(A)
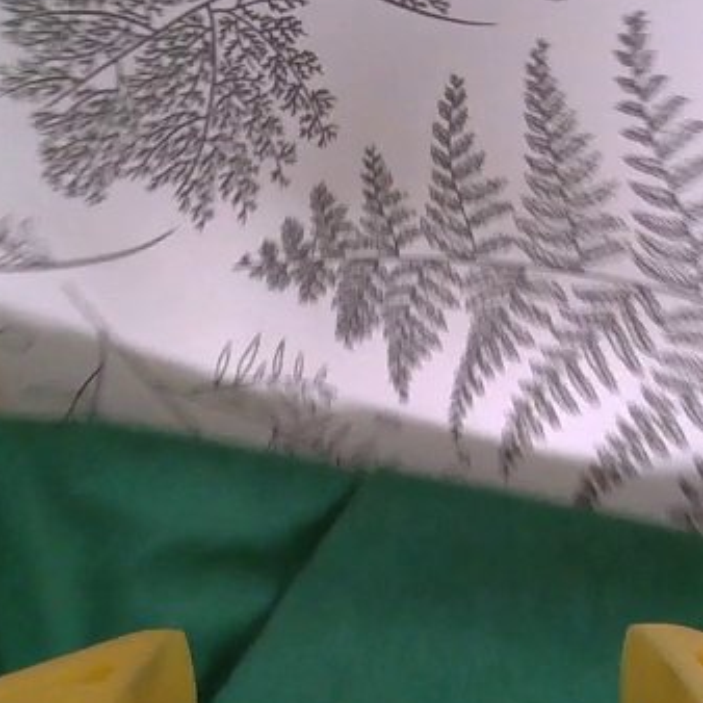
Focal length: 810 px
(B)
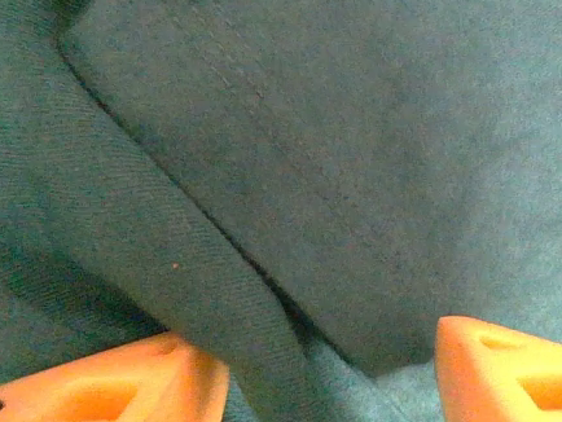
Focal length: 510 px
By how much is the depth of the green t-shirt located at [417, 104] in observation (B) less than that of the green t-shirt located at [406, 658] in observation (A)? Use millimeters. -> 42 millimeters.
